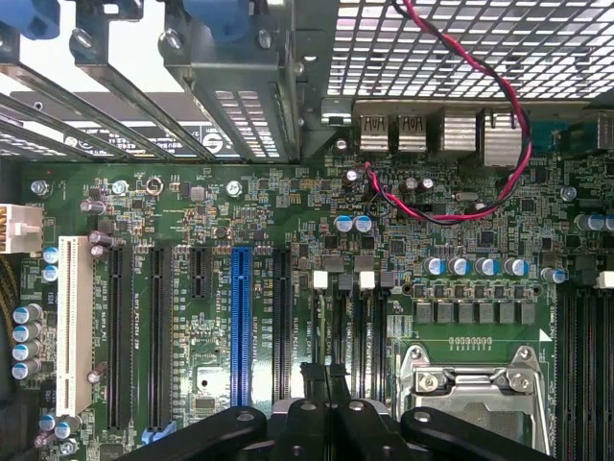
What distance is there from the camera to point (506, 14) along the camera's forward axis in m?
0.097

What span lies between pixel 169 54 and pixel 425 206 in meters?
0.141

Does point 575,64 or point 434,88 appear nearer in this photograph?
point 575,64

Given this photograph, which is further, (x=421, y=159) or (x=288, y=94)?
(x=421, y=159)

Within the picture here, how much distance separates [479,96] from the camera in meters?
0.155

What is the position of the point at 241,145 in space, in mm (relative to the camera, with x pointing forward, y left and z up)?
(160, 27, 38)

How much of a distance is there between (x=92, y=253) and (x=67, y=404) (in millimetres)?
73

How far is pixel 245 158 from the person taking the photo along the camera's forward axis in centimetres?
18.5

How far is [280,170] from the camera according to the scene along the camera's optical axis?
7.62 inches

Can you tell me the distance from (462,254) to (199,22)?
0.530 ft

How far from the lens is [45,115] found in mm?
124

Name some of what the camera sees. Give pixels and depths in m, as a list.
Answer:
- metal processor socket (475, 394): 0.185 m
- motherboard (193, 211): 0.193 m

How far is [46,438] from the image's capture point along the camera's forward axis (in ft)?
0.596

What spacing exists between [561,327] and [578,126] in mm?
100

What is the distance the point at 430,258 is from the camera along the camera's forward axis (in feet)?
0.616

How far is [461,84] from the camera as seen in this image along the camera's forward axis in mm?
144

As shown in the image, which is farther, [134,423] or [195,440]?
[134,423]

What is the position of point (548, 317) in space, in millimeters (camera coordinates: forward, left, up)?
(192, -124, -42)
